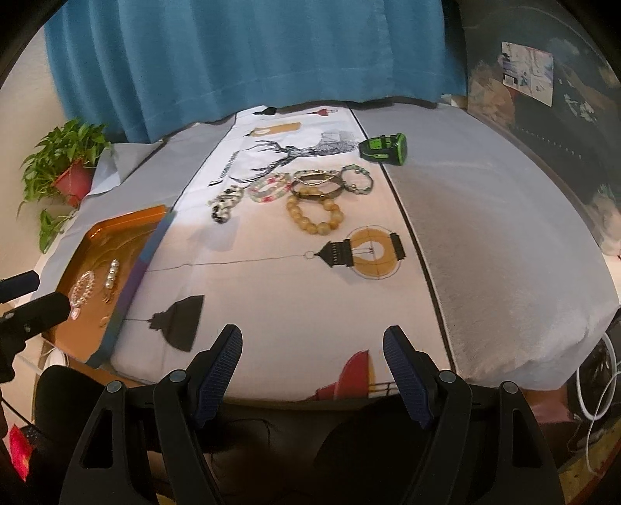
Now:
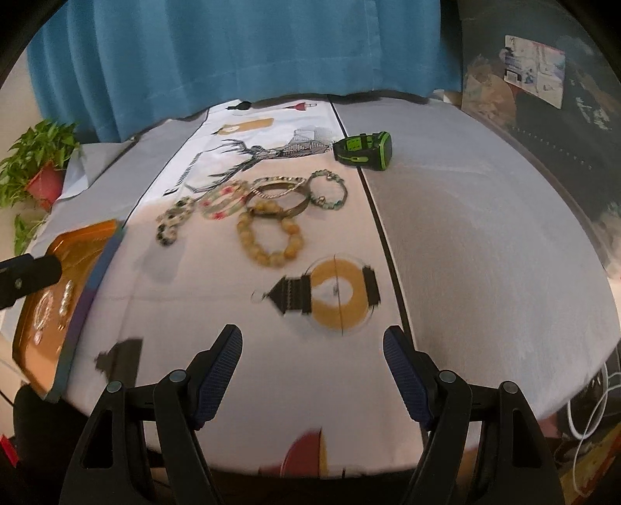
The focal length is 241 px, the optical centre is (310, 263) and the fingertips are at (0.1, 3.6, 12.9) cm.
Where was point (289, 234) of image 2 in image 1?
[331, 211]
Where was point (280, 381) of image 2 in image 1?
[332, 315]
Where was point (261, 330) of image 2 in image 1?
[314, 278]
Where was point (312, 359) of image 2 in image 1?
[357, 297]
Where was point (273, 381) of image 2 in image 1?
[327, 315]
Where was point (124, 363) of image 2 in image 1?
[183, 319]
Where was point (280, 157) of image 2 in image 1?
[313, 155]
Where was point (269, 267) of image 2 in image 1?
[317, 234]
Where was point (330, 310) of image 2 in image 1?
[368, 263]
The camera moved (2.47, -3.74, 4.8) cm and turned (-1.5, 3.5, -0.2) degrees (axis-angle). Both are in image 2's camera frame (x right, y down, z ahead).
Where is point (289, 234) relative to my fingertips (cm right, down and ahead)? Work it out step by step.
Match in image 1: (331, 211)
Lens distortion: small
With the camera's turn undone = (331, 211) rotated by (1.5, -3.5, 0.2) degrees = (316, 205)
Disparity in y = 205 - 234 = -29 px
Pixels from centre = 205 - 263 = -58 px
Depth = (focal length * move down - pixels from centre * move ahead) / disparity = (241 * (-3.74) - (-58) * 4.8) / (-29) = (-901.34 - (-278.4)) / (-29) = -622.94 / (-29) = 21.5 cm
Right of the camera = (x - centre x) * depth / focal length = (289 - 310) * 21.5 / 241 = -1.9 cm
Down from the camera = (y - centre y) * depth / focal length = (234 - 263) * 21.5 / 241 = -2.6 cm
From the fingertips = (right, down, depth) - fingertips = (-1.9, -2.6, 21.5) - (0.1, 3.6, 12.9) = (-2.0, -6.2, 8.6) cm
Between the fingers? no
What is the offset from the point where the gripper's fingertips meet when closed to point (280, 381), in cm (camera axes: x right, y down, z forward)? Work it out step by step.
Match in image 1: (332, 315)
Lens distortion: too large to triangulate
Depth ~ 13.5 cm
Right of the camera ~ -1.9 cm
Down from the camera ~ 7.3 cm
From the fingertips = (right, down, depth) - fingertips = (-1.9, 7.3, 13.5) - (0.1, 3.6, 12.9) = (-2.0, 3.7, 0.6) cm
Between the fingers? no
